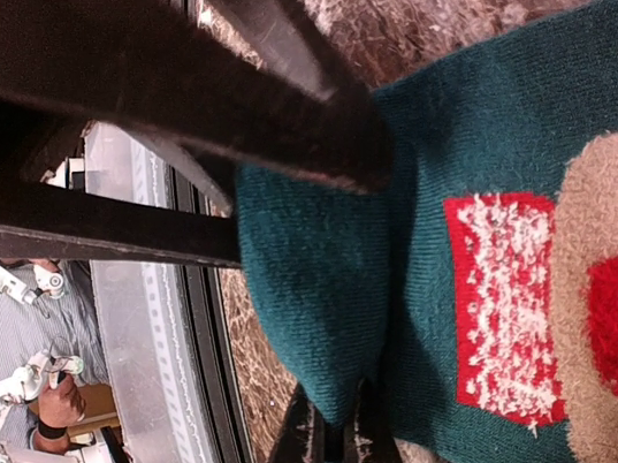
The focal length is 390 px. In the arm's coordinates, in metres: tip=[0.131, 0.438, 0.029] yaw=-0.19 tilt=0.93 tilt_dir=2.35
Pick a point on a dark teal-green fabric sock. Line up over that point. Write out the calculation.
Dark teal-green fabric sock: at (515, 294)
Where the gripper would land: (375, 385)
Offset right in the picture ≈ 0.032 m
Offset up in the picture ≈ 0.026 m
Picture right, in the arm's axes = (cos(yaw), sin(yaw)) = (cos(-0.19), sin(-0.19)) = (0.982, -0.189)
Picture up, in the arm's axes = (-sin(yaw), cos(yaw)) = (0.189, 0.982)
Move = offset right * picture right + offset up * picture up = 0.032 * (0.982, -0.189) + 0.026 * (0.189, 0.982) = (0.036, 0.019) m
Goal = tip + move = (0.131, 0.438) + (0.036, 0.019) = (0.167, 0.457) m
Distance to move = sqrt(0.036^2 + 0.019^2) = 0.041 m
Already lined up (within 0.02 m)? 0.041 >= 0.02, so no
